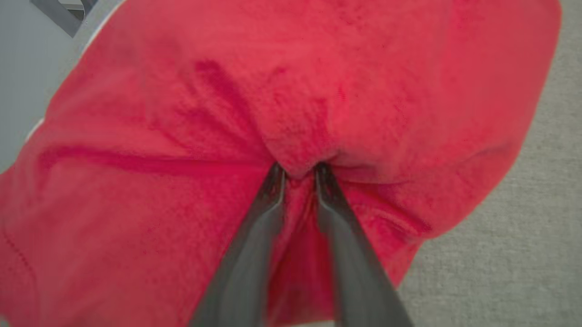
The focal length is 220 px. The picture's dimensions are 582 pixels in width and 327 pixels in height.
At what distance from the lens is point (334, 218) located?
0.073 metres

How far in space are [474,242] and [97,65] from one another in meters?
0.214

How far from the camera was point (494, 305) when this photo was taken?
9.8 centimetres

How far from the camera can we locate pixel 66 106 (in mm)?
109

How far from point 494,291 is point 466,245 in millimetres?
23

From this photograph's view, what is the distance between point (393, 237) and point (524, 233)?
71mm

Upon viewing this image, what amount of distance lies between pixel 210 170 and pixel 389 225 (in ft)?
0.282

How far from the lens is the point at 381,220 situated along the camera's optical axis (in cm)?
9.8

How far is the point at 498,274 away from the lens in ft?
0.332

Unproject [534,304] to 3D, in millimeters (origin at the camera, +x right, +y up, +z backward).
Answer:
(115, -71, -96)

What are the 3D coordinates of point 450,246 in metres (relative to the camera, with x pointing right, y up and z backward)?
(0.078, -0.045, -0.106)

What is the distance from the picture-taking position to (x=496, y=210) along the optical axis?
11.0 cm

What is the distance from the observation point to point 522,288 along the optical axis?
9.9 centimetres

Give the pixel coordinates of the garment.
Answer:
(318, 91)

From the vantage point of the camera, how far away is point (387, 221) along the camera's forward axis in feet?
0.323
